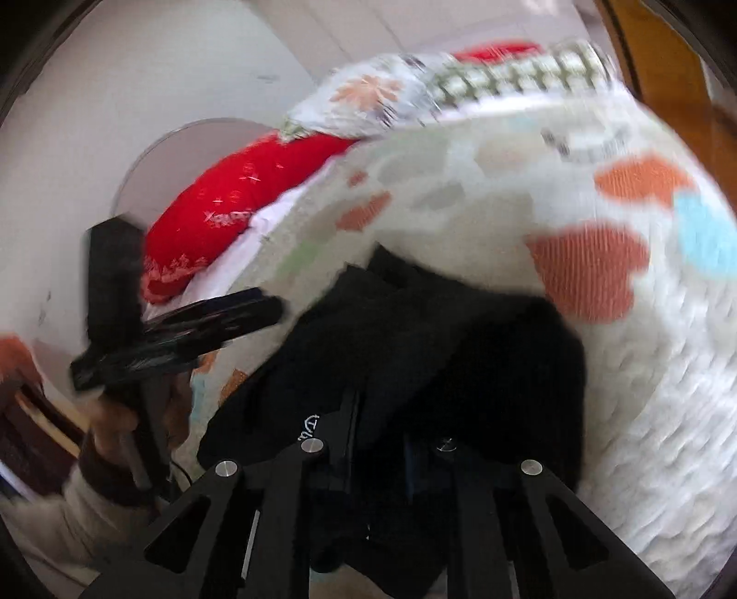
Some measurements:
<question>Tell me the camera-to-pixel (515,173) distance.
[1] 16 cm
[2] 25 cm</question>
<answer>[2]</answer>
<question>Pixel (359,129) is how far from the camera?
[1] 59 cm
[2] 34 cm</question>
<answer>[1]</answer>
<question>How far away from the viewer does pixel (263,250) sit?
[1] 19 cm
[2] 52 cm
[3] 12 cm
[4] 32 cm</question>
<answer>[2]</answer>
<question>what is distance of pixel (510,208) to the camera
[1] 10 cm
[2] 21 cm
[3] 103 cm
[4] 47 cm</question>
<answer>[2]</answer>
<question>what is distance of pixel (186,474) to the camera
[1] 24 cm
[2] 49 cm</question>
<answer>[1]</answer>
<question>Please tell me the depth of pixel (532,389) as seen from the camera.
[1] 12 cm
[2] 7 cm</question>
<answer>[1]</answer>
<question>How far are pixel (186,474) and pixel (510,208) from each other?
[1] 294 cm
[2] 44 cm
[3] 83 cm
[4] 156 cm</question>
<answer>[2]</answer>
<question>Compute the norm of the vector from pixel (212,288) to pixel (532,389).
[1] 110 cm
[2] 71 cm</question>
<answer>[2]</answer>
